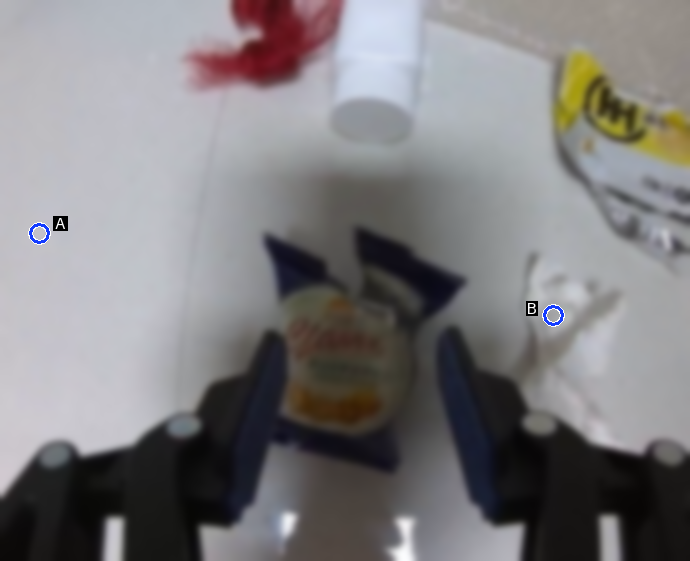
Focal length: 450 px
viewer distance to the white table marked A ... 0.200 m
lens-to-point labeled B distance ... 0.175 m
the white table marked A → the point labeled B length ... 0.259 m
